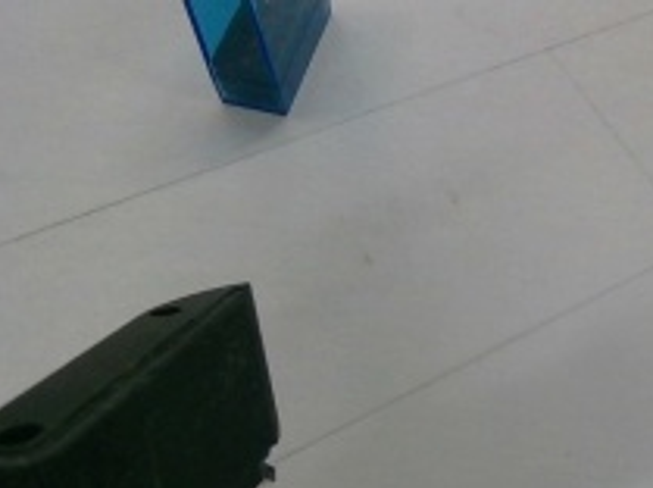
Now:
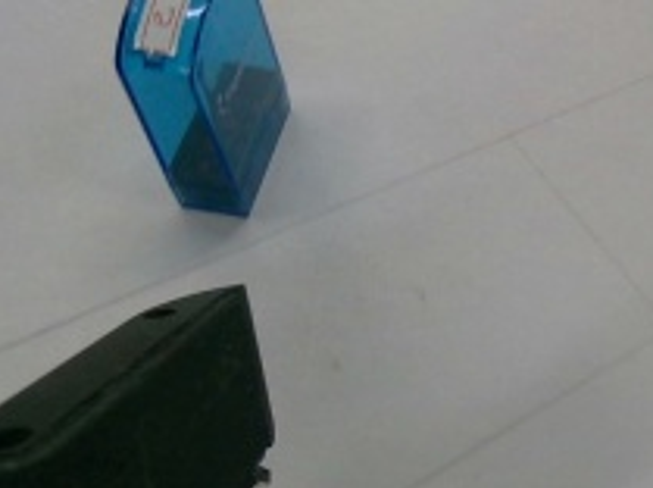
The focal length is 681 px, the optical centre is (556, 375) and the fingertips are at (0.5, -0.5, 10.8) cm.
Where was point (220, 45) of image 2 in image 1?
out of view
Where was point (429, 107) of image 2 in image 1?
[470, 17]
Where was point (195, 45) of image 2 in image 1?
out of view
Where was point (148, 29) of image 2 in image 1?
out of view
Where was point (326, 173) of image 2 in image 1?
[365, 76]
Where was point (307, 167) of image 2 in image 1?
[347, 69]
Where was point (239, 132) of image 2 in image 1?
[281, 30]
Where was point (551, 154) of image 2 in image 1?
[589, 69]
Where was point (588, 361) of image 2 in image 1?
[617, 271]
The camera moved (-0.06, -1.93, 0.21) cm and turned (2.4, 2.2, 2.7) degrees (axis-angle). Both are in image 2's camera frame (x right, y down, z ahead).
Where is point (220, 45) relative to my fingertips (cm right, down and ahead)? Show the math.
Same point in image 1: out of view, so can't triangulate
Depth by eye ≈ 17.7 cm
Right of the camera = (x - centre x) × depth / focal length = (220 - 556) × 17.7 / 681 = -8.7 cm
Down from the camera = (y - centre y) × depth / focal length = (45 - 375) × 17.7 / 681 = -8.6 cm
Offset = (right, down, depth) - fingertips = (-8.7, -8.6, 17.7) - (0.5, -0.5, 10.8) = (-9.2, -8.1, 6.9) cm
Would the fingertips close on that exact spot? no
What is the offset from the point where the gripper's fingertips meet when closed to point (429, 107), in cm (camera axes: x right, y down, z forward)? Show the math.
Same point in image 1: (470, 17)
Lens distortion: small
Corrected for the turn = (470, 17) rotated by (-2.4, -2.2, -2.7) degrees = (429, 56)
Shift in y = 56 - 107 = -51 px
Pixels from centre = 56 - 375 = -319 px
Depth = (focal length × move down - pixels from centre × move ahead) / shift = (681 × (-1.93) - (-319) × 0.21) / (-51) = (-1314.33 - (-66.99)) / (-51) = -1247.34 / (-51) = 24.5 cm
Right of the camera = (x - centre x) × depth / focal length = (429 - 556) × 24.5 / 681 = -4.6 cm
Down from the camera = (y - centre y) × depth / focal length = (107 - 375) × 24.5 / 681 = -9.6 cm
Offset = (right, down, depth) - fingertips = (-4.6, -9.6, 24.5) - (0.5, -0.5, 10.8) = (-5.1, -9.1, 13.7) cm
Would the fingertips close on that exact spot? no
